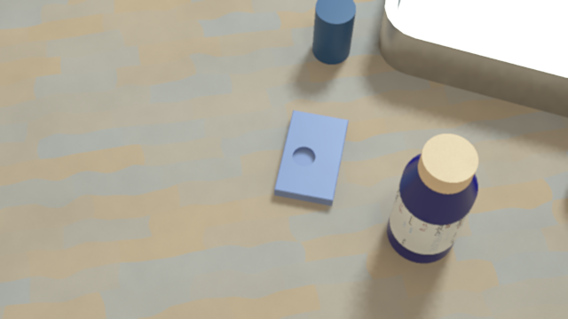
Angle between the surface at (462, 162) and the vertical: 90°
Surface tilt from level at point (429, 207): 66°
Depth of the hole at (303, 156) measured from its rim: 4 millimetres
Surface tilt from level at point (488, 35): 0°
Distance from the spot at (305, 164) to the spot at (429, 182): 119 millimetres
